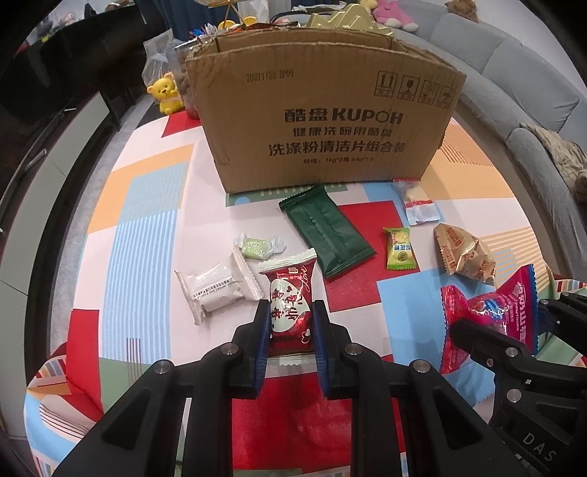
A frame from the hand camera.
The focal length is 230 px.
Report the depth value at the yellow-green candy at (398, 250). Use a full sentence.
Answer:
The z-distance from the camera to the yellow-green candy at (398, 250) is 7.6 inches.
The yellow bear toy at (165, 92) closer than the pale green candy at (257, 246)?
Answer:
no
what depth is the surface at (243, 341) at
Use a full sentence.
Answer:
Looking through the camera, the surface at (243, 341) is about 3.5 inches away.
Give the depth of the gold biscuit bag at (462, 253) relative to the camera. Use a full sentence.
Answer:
Seen from the camera, the gold biscuit bag at (462, 253) lies at a depth of 6.5 inches.
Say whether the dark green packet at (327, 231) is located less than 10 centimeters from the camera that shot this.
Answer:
no
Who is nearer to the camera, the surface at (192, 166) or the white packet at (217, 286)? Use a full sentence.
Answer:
Of the surface at (192, 166) and the white packet at (217, 286), nearest the camera position is the white packet at (217, 286).
